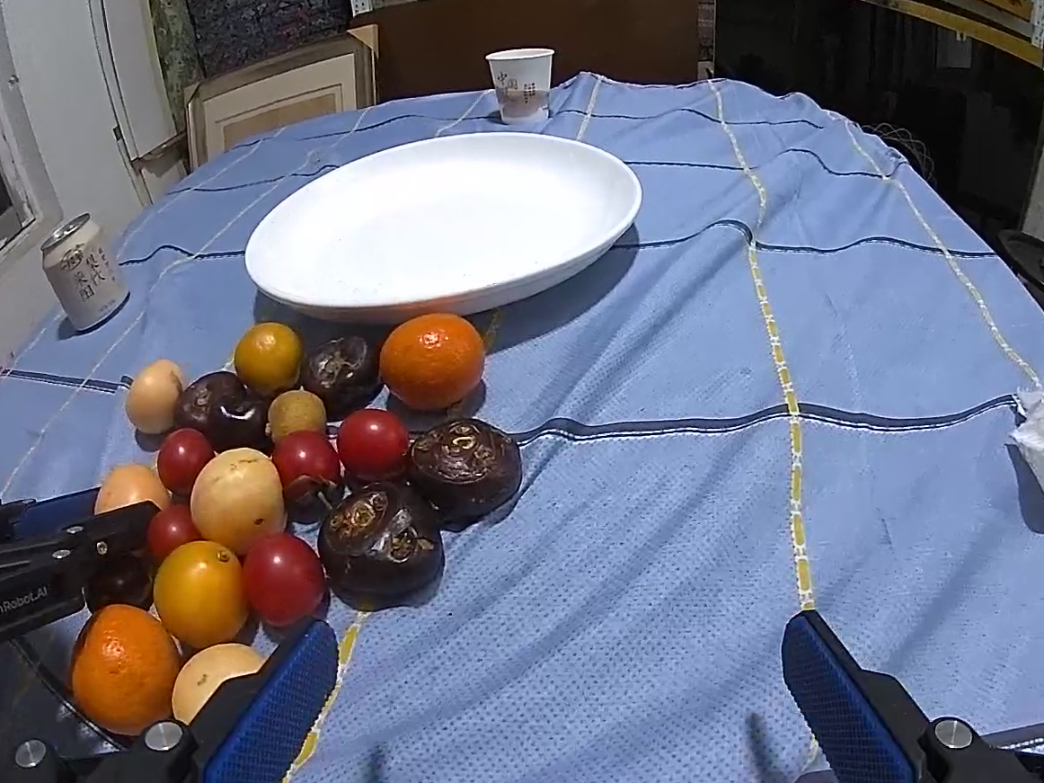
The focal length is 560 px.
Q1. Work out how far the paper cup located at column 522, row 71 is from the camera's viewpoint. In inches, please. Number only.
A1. 18.7

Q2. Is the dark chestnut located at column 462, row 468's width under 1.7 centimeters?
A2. No.

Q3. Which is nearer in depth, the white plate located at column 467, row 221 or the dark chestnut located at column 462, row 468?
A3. dark chestnut

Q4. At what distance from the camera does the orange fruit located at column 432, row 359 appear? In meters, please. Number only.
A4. 0.216

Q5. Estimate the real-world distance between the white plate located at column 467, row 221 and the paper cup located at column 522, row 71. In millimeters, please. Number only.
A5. 277

